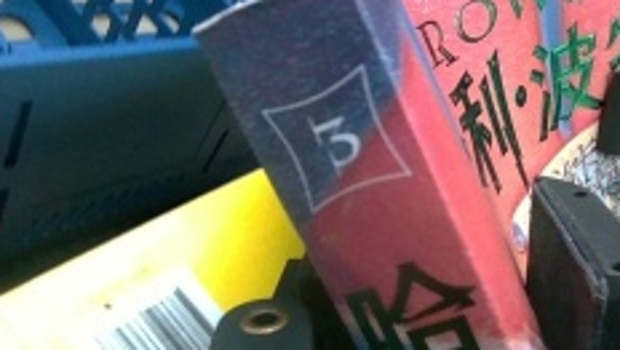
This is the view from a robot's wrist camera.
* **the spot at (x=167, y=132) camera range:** 8.1 inches.
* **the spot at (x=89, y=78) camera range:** 6.2 inches.
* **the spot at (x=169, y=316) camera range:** 6.4 inches.
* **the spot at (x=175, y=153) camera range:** 8.7 inches.
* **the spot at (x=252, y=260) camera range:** 7.3 inches.
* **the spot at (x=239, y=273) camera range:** 7.1 inches.
